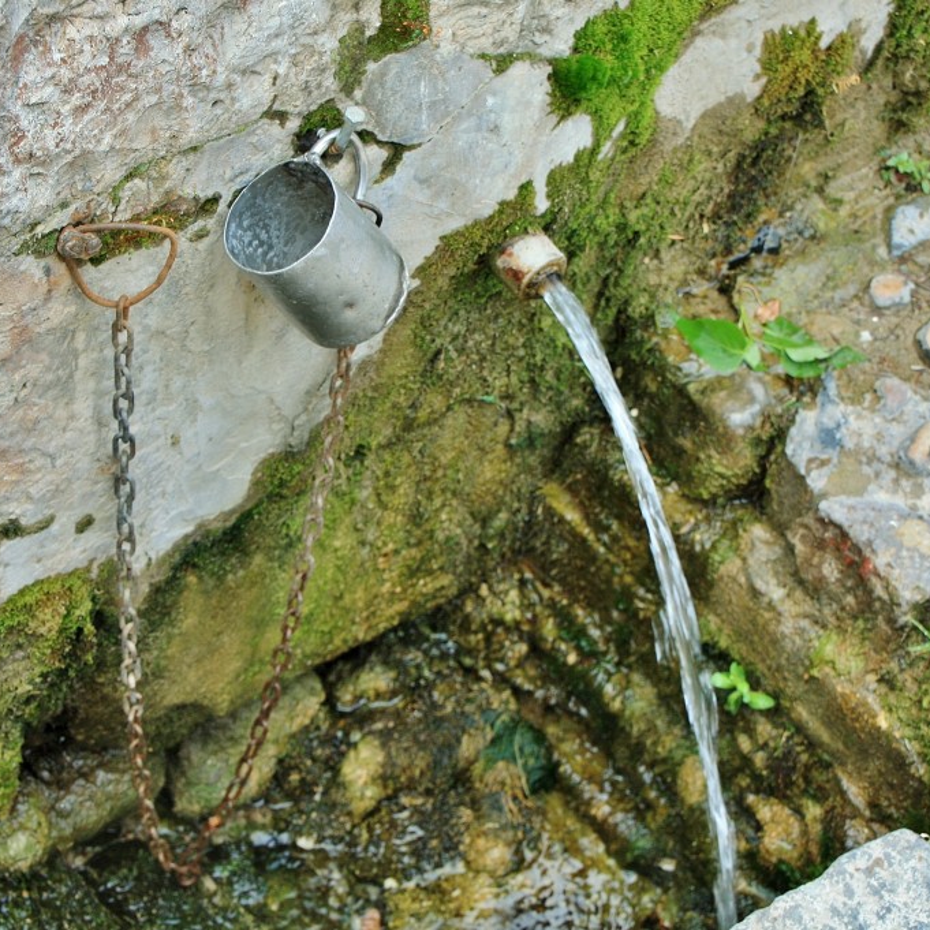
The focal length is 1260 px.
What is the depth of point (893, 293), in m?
3.041
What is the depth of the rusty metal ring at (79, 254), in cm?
200.4
